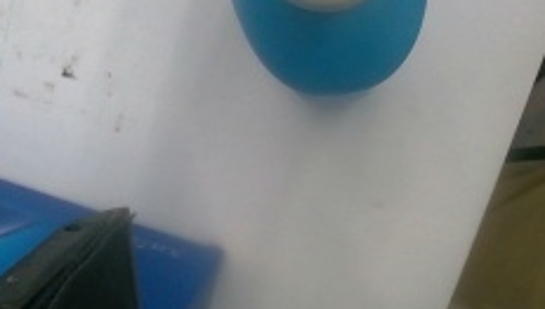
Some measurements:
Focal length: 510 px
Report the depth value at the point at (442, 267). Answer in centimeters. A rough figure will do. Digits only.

30

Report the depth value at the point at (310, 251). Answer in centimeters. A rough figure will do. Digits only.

30

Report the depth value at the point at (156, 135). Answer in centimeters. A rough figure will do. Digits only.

31

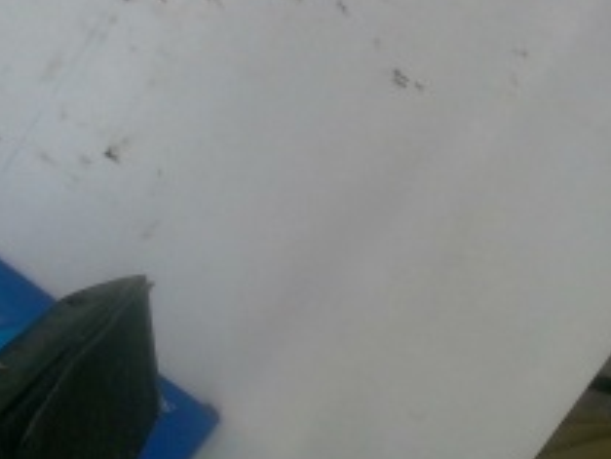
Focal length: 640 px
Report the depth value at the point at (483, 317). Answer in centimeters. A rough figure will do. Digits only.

30

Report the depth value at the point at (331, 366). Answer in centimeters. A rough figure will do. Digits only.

31

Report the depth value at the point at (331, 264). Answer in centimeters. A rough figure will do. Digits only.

31

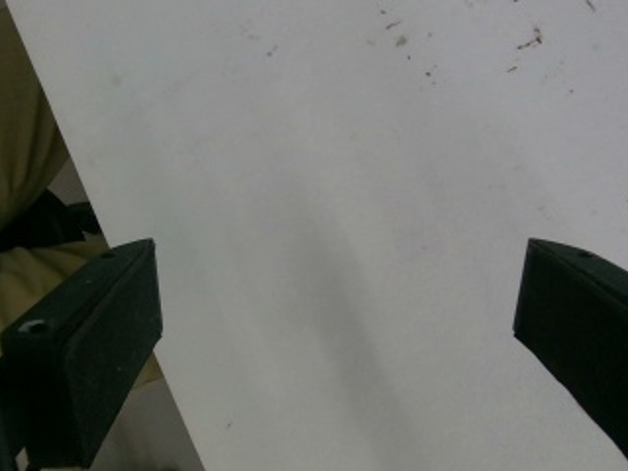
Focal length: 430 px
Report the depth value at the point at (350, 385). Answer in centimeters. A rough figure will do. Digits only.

20

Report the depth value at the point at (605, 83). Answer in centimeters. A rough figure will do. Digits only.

21

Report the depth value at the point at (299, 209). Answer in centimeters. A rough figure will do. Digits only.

21

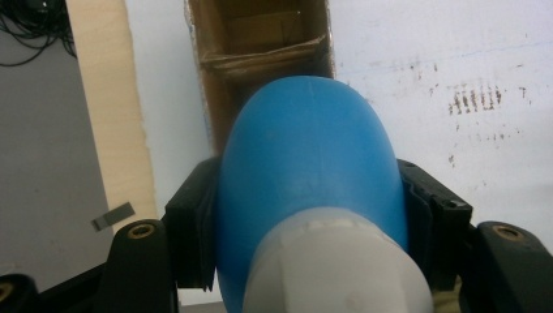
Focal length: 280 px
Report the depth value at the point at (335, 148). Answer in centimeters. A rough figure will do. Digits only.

8

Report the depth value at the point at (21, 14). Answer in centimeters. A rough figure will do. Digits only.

90

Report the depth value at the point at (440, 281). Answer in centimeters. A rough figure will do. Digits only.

8

